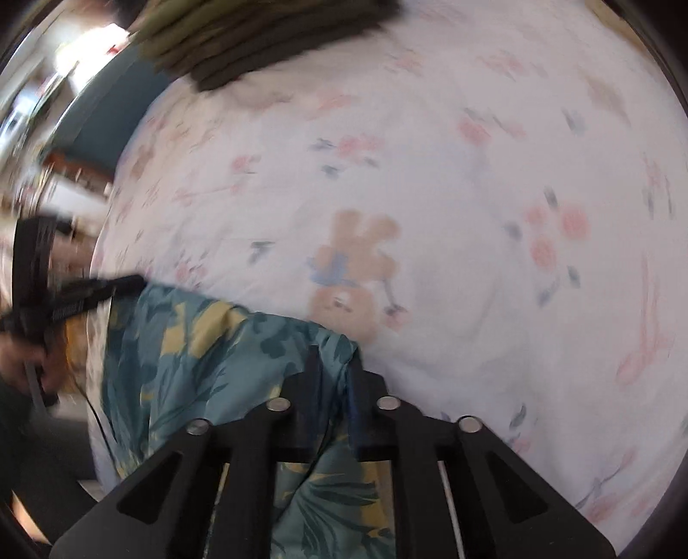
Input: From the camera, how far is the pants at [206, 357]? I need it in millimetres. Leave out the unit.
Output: 146
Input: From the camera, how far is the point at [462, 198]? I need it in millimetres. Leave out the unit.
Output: 119
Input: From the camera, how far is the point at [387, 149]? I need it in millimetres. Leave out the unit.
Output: 143
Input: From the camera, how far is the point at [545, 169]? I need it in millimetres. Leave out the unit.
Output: 100
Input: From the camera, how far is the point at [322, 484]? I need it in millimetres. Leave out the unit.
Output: 104
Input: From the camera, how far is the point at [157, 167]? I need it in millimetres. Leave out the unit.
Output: 286
